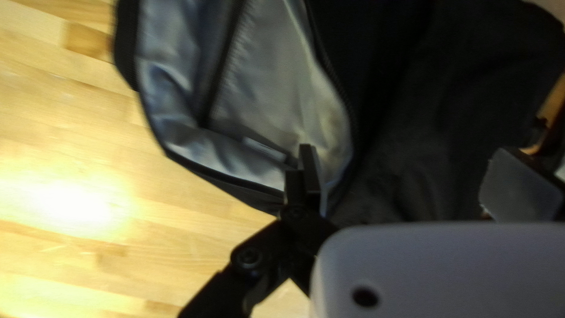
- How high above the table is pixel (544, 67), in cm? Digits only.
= 6.0
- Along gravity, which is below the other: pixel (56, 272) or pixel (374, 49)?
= pixel (56, 272)
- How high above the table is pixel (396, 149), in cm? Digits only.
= 3.4
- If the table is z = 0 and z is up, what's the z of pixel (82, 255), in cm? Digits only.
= 0.0
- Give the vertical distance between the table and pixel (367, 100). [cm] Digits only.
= 2.7
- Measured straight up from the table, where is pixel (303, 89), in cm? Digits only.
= 3.1
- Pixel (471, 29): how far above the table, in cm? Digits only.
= 3.7
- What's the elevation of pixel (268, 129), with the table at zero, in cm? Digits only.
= 2.9
